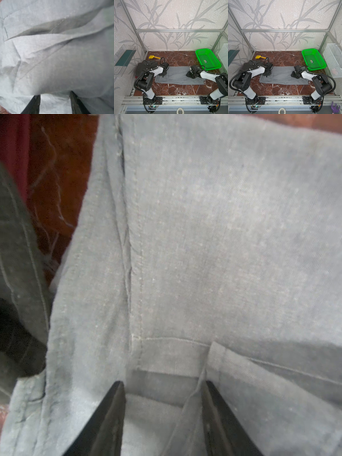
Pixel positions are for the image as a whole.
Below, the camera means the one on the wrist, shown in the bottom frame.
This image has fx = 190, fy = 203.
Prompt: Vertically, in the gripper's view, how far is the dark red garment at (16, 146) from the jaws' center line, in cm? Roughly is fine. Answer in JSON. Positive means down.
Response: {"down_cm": -10}

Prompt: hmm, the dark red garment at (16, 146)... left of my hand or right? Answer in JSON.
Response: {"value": "left"}

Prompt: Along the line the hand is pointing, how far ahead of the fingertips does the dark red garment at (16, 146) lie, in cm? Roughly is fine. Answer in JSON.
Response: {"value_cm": 5}

